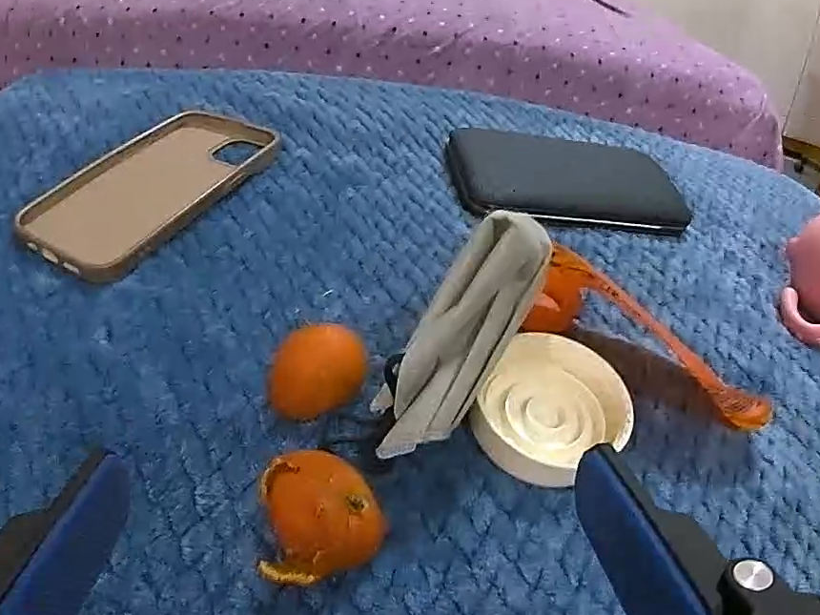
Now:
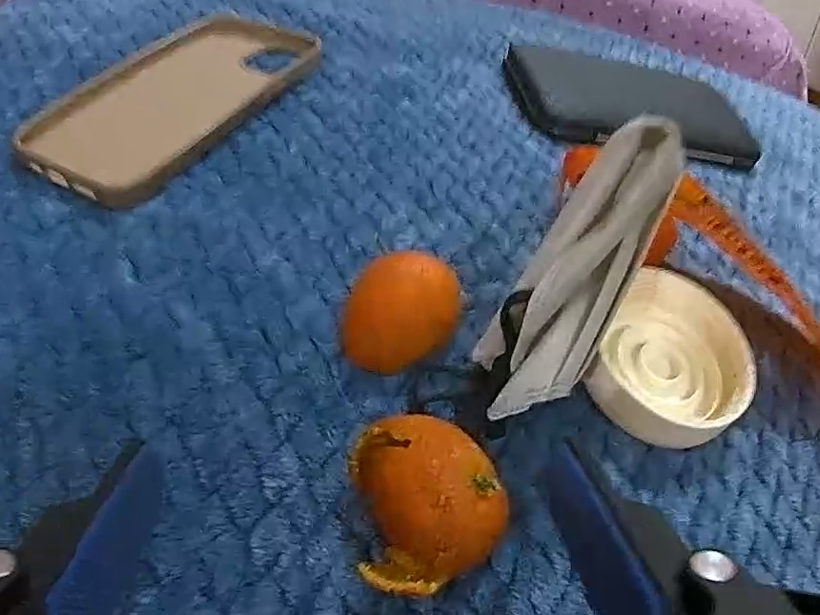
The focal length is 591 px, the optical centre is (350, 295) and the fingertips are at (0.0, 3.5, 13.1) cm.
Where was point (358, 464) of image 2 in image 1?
[266, 488]
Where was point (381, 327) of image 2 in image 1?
[298, 384]
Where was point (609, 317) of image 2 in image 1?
[484, 376]
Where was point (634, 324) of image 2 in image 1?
[524, 381]
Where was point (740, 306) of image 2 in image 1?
[642, 362]
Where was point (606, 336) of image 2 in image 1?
[493, 391]
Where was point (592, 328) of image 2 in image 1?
[463, 385]
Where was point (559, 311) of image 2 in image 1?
[434, 371]
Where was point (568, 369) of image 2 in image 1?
[442, 418]
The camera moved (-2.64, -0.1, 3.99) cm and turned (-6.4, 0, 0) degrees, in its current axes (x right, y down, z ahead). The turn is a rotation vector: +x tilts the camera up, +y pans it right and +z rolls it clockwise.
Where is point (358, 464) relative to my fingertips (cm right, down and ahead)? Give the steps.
Match in image 1: (266, 488)
Lens distortion: small
Corrected for the turn = (266, 488) rotated by (6.4, 0, 0) degrees = (268, 417)
Parallax in x = 268 - 358 = -90 px
Pixels from centre = 268 - 350 = -82 px
Depth = (focal length · move right - pixels from centre · move ahead) / parallax = (591 · (-2.64) - (-82) · 3.99) / (-90) = (-1560.24 - (-327.18)) / (-90) = -1233.06 / (-90) = 13.7 cm
Right of the camera = (x - centre x) · depth / focal length = (358 - 350) · 13.7 / 591 = 0.2 cm
Down from the camera = (y - centre y) · depth / focal length = (464 - 295) · 13.7 / 591 = 3.9 cm
From the fingertips = (right, down, depth) - fingertips = (0.2, 3.9, 13.7) - (0.0, 3.5, 13.1) = (0.2, 0.4, 0.6) cm
If I closed now, would that point be between the fingertips? yes
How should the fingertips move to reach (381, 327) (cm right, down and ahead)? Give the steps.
Match in image 1: (298, 384)
Lens distortion: small
Corrected for the turn = (298, 384) rotated by (6.4, 0, 0) degrees = (299, 317)
Parallax in x = 299 - 381 = -82 px
Pixels from centre = 299 - 350 = -51 px
Depth = (focal length · move right - pixels from centre · move ahead) / parallax = (591 · (-2.64) - (-51) · 3.99) / (-82) = (-1560.24 - (-203.49)) / (-82) = -1356.75 / (-82) = 16.5 cm
Right of the camera = (x - centre x) · depth / focal length = (381 - 350) · 16.5 / 591 = 0.9 cm
Down from the camera = (y - centre y) · depth / focal length = (327 - 295) · 16.5 / 591 = 0.9 cm
From the fingertips = (right, down, depth) - fingertips = (0.9, 0.9, 16.5) - (0.0, 3.5, 13.1) = (0.9, -2.6, 3.4) cm
If I closed now, would that point be between the fingertips? no
